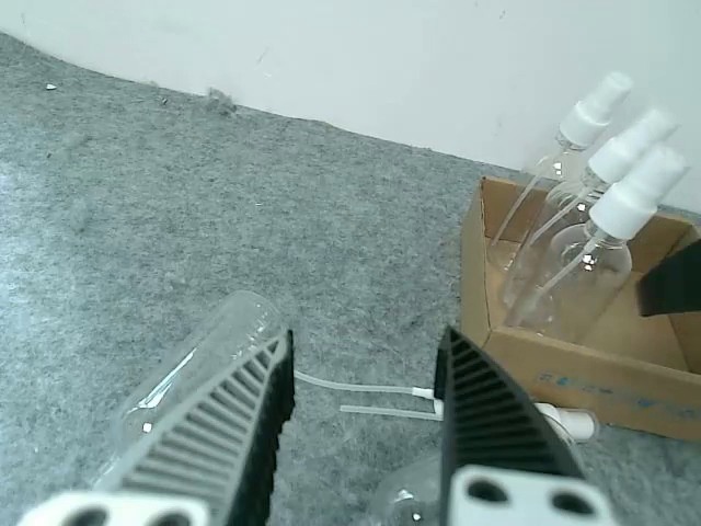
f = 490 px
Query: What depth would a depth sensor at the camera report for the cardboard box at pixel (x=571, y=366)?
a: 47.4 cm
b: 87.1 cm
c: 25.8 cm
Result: c
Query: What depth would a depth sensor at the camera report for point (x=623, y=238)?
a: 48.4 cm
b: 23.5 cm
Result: b
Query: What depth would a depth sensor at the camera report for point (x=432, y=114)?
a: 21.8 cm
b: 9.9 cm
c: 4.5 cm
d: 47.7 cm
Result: d
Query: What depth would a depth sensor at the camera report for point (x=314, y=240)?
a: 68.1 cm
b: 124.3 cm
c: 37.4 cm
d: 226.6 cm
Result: c
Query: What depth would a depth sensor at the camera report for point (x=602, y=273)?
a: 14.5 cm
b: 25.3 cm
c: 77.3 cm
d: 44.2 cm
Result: b
